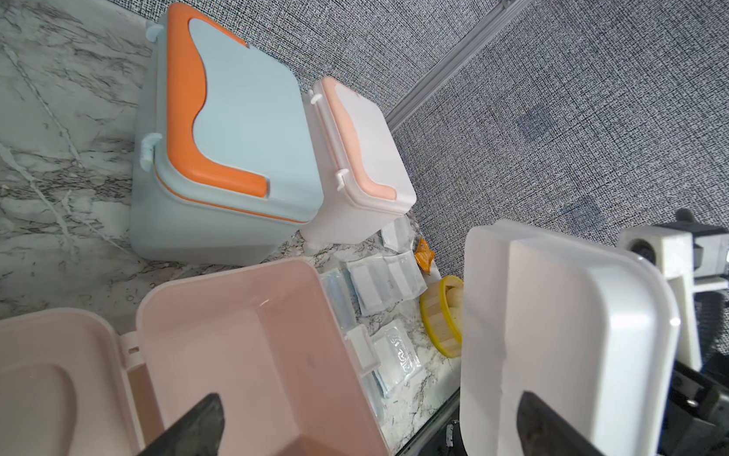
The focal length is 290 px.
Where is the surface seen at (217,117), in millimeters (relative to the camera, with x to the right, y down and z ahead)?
(-130, -90, 262)

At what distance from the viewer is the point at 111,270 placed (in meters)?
0.281

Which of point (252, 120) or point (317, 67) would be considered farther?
point (317, 67)

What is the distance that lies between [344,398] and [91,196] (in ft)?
1.059

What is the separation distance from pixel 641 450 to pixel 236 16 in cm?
71.6

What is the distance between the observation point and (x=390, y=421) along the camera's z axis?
43.8 cm

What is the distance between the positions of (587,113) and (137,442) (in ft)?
2.829

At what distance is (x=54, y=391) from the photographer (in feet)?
0.518

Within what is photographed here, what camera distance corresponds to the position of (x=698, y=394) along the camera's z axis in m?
0.164

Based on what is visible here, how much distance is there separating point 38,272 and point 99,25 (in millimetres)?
329

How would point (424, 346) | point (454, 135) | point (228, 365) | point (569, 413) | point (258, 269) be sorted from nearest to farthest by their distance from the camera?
point (569, 413)
point (258, 269)
point (228, 365)
point (424, 346)
point (454, 135)

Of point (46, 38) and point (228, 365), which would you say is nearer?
point (228, 365)

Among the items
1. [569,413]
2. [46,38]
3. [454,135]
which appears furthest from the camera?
[454,135]

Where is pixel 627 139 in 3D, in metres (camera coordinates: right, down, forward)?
(0.541, -0.170, 0.611)

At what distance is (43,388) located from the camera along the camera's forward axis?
157 millimetres

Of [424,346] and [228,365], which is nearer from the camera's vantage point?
[228,365]

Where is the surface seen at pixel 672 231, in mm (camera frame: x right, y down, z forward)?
(194, 2, 184)

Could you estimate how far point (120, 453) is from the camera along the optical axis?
0.153 metres

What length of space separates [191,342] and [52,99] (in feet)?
0.934

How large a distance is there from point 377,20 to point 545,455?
771 mm

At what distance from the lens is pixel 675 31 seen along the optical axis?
0.570 metres

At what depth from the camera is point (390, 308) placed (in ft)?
1.834

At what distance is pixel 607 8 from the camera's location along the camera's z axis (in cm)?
63.5
